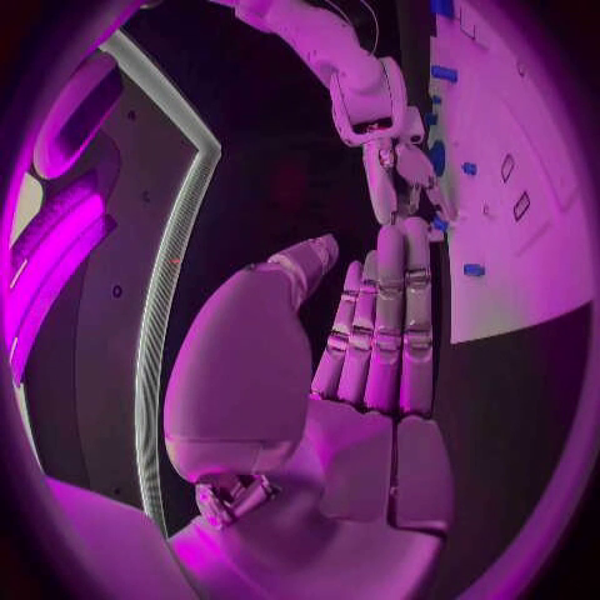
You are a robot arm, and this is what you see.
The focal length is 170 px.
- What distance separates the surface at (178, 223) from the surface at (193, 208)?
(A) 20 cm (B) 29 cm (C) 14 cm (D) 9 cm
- A
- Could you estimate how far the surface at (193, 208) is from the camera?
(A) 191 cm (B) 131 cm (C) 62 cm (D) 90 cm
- B
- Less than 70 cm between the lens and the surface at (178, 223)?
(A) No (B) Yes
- A
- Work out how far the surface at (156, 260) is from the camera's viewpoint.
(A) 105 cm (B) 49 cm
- A
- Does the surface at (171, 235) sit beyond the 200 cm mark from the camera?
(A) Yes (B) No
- B
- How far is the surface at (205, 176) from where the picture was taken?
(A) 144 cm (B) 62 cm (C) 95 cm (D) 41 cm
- A
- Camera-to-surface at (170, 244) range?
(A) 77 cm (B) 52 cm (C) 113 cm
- C
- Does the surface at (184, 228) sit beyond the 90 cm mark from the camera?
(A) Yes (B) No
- A
